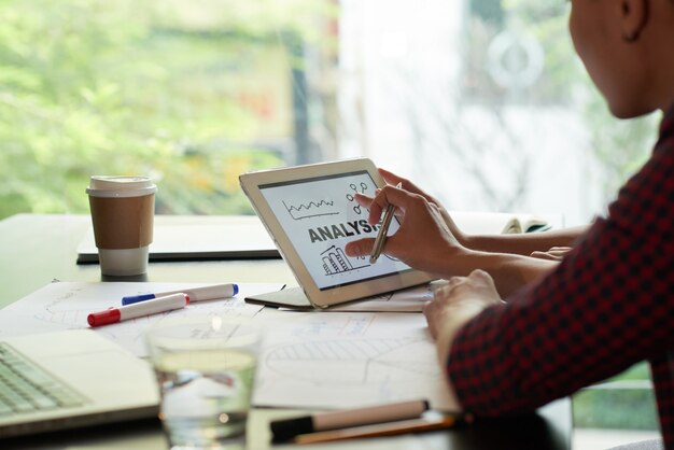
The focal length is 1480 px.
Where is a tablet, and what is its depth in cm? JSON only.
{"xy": [327, 229], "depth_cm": 167.3}
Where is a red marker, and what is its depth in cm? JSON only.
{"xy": [138, 309], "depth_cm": 155.6}
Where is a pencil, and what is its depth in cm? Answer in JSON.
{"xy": [387, 430], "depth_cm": 121.2}
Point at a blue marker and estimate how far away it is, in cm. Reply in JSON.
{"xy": [191, 293], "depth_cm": 164.1}
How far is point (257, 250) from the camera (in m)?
1.933
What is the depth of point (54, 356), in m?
1.358
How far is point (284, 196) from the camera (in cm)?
166.8
